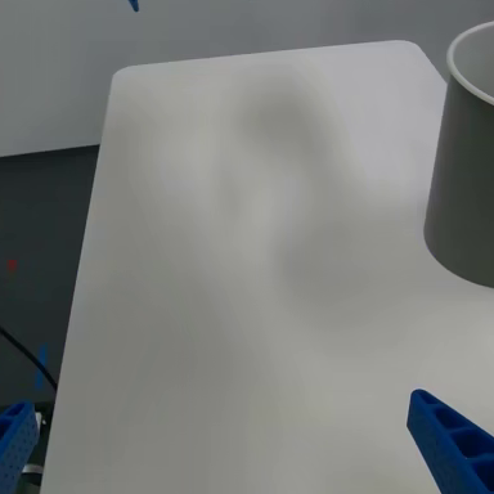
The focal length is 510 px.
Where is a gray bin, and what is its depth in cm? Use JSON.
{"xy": [488, 157], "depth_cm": 46.4}
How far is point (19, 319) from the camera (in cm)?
161.7
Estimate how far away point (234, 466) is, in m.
0.457
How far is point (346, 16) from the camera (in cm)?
180.6
